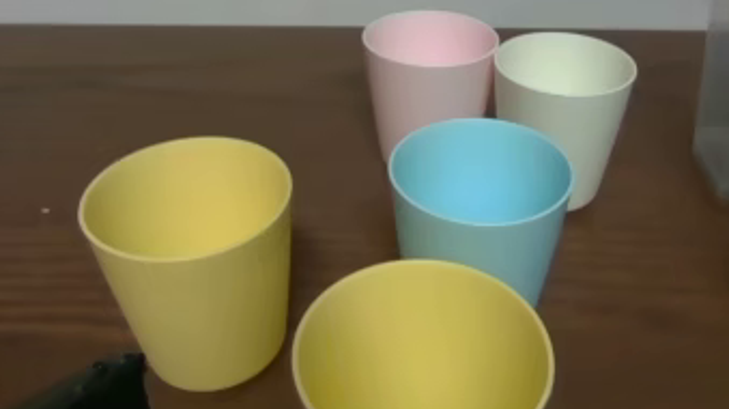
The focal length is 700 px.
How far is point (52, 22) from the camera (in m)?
0.581
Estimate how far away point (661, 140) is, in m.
0.470
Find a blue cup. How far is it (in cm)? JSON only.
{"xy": [480, 175], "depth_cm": 32.2}
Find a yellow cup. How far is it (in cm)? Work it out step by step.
Pixel: (186, 212)
Endpoints: (186, 138), (186, 388)
Size in the image = 388 - 138 = 250 px
Real size ≈ 10.0 cm
Depth = focal length × real size / size in the image = 700 × 10.0 / 250 = 28.0 cm
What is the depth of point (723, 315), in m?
0.339
